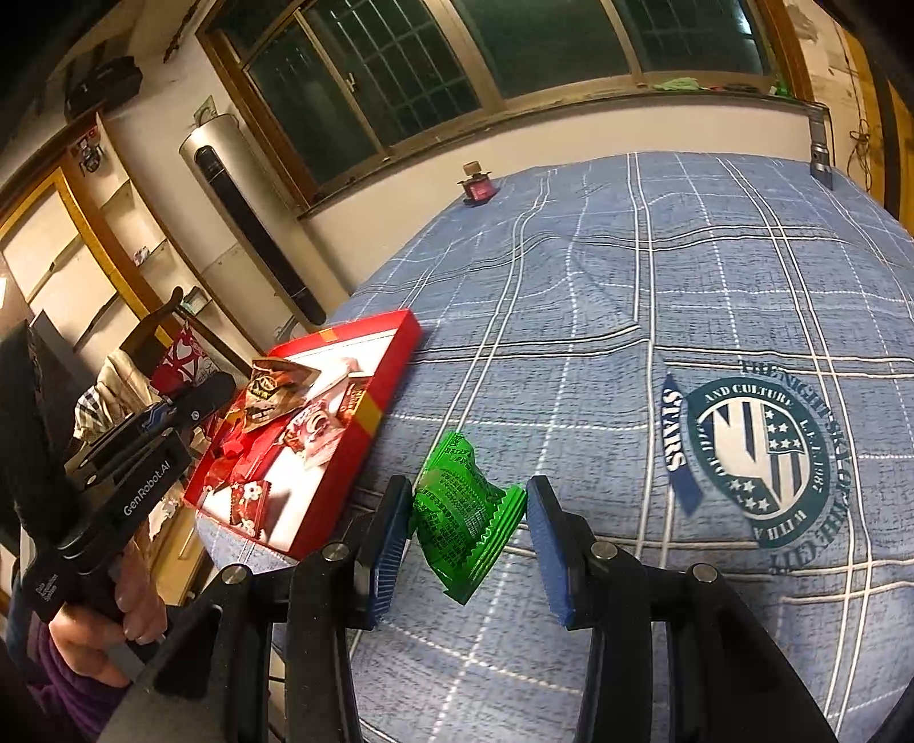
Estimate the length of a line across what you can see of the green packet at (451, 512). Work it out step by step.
Physical span ≈ 3.6 cm
Edges: (414, 485), (502, 550)
Span in the image = sqrt((502 - 414)^2 + (550 - 485)^2) = 109 px
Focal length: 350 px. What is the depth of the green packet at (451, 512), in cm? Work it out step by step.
Distance = focal length * physical span / span in the image = 350 * 3.6 / 109 = 11.6 cm
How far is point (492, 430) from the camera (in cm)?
25.3
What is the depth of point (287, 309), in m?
2.08
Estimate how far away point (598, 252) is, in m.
0.32
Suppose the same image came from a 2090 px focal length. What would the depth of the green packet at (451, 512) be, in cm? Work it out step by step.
Distance = focal length * physical span / span in the image = 2090 * 3.6 / 109 = 69.0 cm
